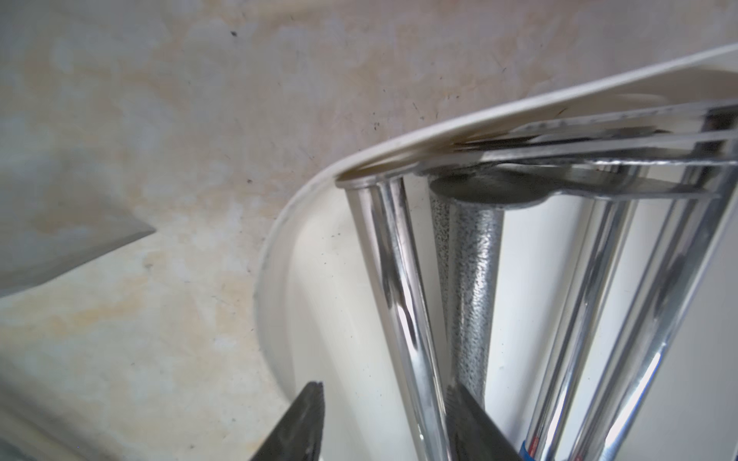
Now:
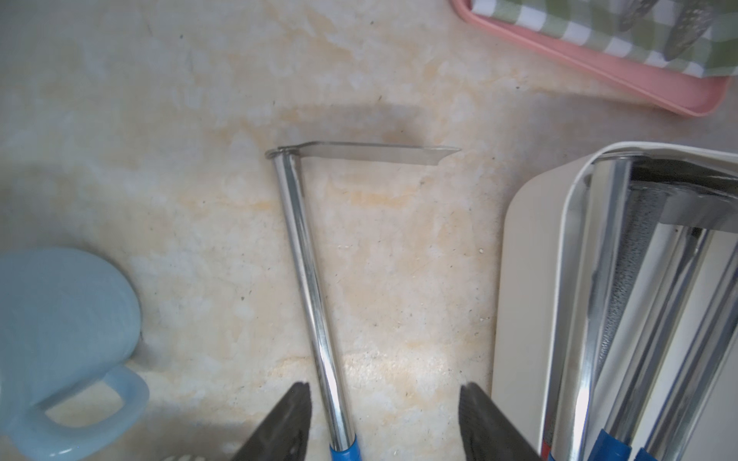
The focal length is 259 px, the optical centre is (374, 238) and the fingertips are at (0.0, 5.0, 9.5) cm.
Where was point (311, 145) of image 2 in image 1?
out of view
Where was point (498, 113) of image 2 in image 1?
[221, 102]
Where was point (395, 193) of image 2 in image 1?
[115, 296]
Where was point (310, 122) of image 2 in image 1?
out of view
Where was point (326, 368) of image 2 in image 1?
out of view
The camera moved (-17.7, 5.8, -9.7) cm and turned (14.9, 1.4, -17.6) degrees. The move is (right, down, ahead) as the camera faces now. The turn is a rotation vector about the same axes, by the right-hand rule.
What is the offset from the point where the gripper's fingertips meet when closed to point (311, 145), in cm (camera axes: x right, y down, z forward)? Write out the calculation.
In image 1: out of view, so can't triangulate
Depth by eye ≈ 19.0 cm
Right of the camera ≈ -4.6 cm
Down from the camera ≈ -6.4 cm
Offset = (right, down, depth) - fingertips = (-4.6, -6.4, 19.0) - (0.0, 5.0, 9.5) = (-4.6, -11.4, 9.5) cm
If I closed now, would that point be between the fingertips? no
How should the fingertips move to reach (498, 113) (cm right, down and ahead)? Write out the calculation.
In image 1: (221, 102)
Lens distortion: small
With the camera's turn undone = (221, 102) rotated by (-14.9, -1.4, 17.6) degrees = (264, 142)
Disparity in x = 264 - 498 = -234 px
Pixels from centre = 264 - 374 = -110 px
Depth = (focal length * move right - pixels from centre * move ahead) / disparity = (259 * (-17.7) - (-110) * (-9.7)) / (-234) = (-4584.3 - 1067) / (-234) = -5651.3 / (-234) = 24.2 cm
Right of the camera ≈ 11.6 cm
Down from the camera ≈ -10.9 cm
Offset = (right, down, depth) - fingertips = (11.6, -10.9, 24.2) - (0.0, 5.0, 9.5) = (11.6, -15.9, 14.7) cm
If I closed now, would that point be between the fingertips? no
